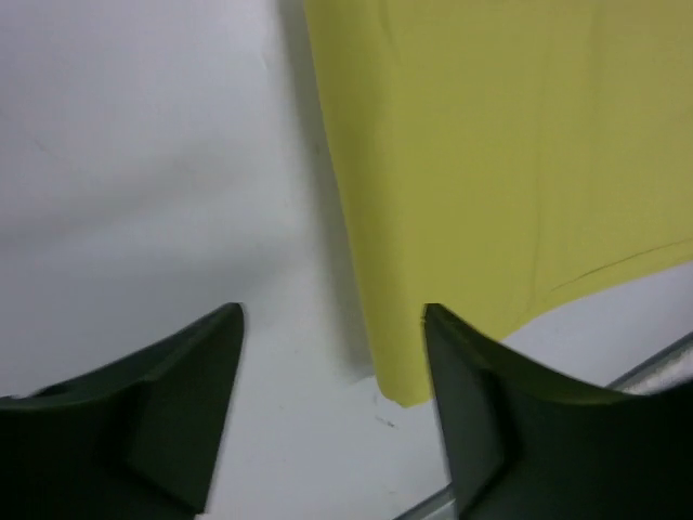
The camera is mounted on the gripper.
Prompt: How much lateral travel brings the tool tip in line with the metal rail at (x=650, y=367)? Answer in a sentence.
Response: My estimate is 12.1 inches right.

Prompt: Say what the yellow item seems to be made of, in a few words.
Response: thin fabric

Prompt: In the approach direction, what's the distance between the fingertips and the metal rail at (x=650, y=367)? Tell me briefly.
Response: Looks like 3.7 inches.

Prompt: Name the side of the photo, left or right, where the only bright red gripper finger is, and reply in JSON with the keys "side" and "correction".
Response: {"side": null, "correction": "There is no bright red gripper finger; two black ones are visible, one at the lower left and one at the lower right."}

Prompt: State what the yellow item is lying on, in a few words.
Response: a white surface

